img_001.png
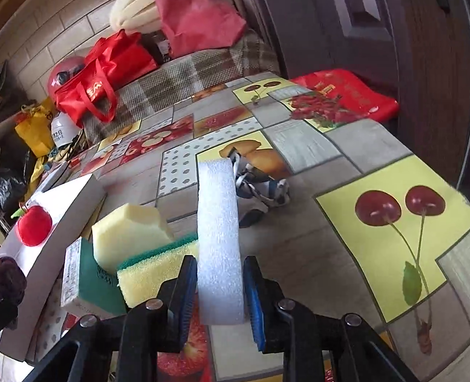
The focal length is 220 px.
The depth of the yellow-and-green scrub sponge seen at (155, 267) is 12 centimetres.
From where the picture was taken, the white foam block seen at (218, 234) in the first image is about 11 centimetres away.
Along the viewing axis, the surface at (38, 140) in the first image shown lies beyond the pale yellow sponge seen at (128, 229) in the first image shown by 57 centimetres.
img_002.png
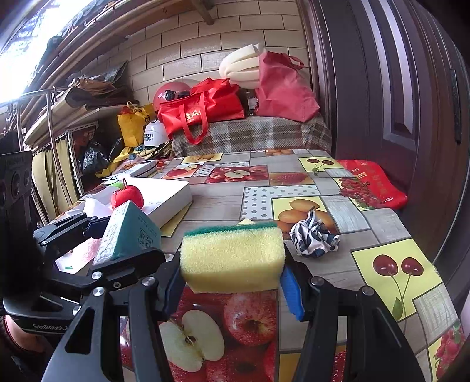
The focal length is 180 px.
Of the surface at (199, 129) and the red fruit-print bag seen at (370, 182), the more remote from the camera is the surface at (199, 129).
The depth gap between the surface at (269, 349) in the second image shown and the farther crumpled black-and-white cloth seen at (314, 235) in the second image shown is 8 centimetres.
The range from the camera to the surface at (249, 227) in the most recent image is 10 centimetres.
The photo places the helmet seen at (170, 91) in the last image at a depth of 80 centimetres.
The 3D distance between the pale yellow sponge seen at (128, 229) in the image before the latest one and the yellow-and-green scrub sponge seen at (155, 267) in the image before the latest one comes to 4 centimetres.
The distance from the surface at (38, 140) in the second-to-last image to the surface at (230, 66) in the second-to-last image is 90 centimetres.
